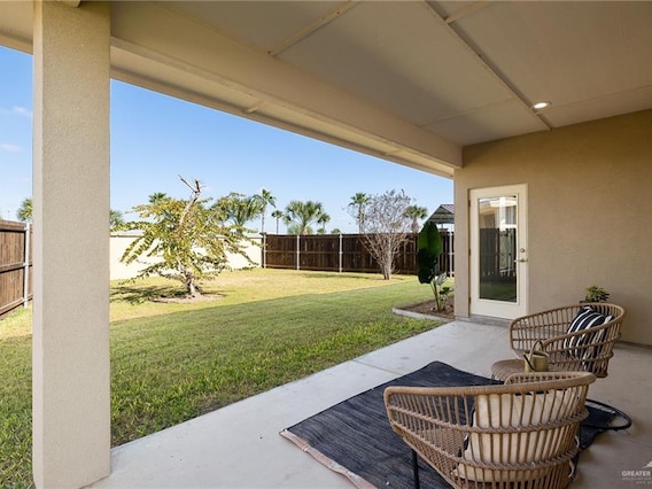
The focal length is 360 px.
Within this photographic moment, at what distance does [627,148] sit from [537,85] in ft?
6.76

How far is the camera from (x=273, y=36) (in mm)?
2845

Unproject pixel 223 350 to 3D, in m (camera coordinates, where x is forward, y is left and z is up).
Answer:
(4.67, 1.35, -1.40)

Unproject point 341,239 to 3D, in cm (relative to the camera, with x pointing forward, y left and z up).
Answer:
(1614, -69, 23)

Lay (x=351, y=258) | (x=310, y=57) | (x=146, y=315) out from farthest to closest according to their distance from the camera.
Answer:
(x=351, y=258), (x=146, y=315), (x=310, y=57)

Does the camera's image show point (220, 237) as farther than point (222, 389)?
Yes

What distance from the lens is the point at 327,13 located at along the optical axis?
2540 millimetres

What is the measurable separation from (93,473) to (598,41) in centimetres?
471

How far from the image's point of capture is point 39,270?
1870mm

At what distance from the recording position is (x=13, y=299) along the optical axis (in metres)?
6.37

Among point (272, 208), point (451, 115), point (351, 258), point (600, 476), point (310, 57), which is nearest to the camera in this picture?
point (600, 476)

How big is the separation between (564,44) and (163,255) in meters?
8.24

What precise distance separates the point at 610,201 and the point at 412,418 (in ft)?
16.0

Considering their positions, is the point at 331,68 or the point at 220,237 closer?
the point at 331,68

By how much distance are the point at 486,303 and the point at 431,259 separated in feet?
4.33

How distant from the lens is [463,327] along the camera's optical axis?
580 cm

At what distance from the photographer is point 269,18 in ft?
8.62

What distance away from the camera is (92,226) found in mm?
2035

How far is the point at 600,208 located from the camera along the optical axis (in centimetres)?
497

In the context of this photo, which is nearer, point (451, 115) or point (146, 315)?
point (451, 115)

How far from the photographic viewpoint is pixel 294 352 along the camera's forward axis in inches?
177

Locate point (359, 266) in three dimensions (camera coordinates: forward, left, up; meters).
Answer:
(15.71, -1.48, -0.99)

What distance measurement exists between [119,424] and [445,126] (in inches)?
202
